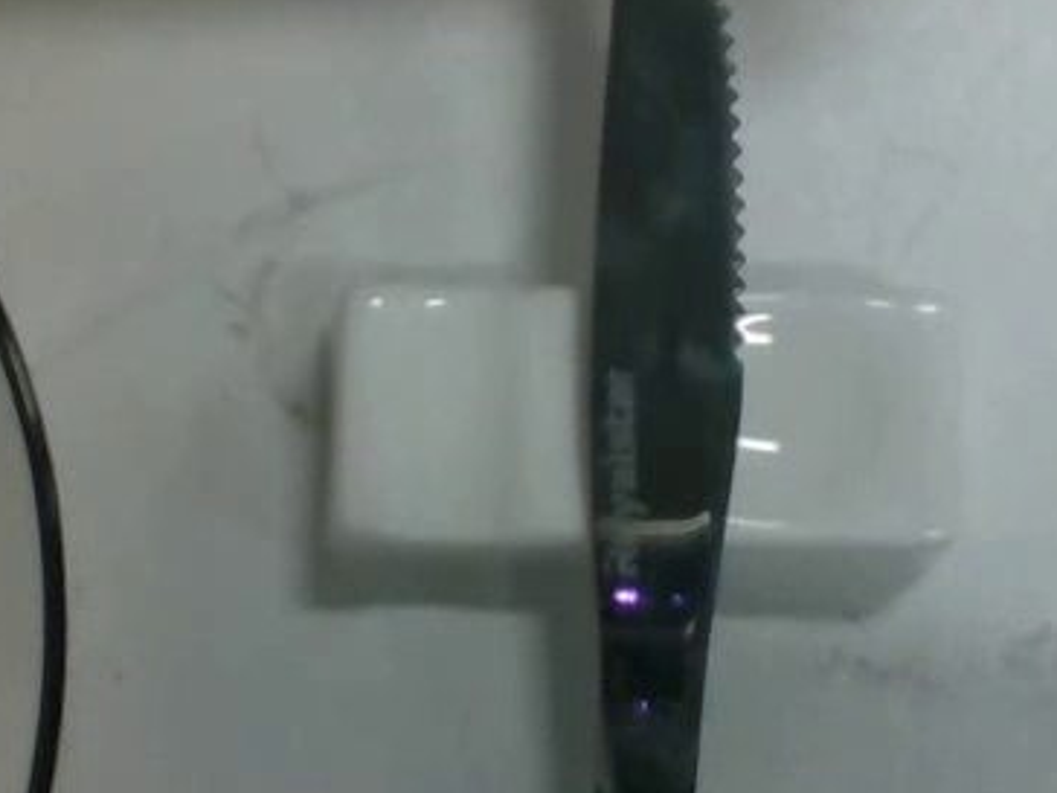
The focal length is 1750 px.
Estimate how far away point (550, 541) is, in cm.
19.6
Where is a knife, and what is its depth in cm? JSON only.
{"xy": [666, 291], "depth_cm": 19.5}
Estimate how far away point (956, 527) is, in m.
0.196
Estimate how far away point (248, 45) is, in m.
0.218
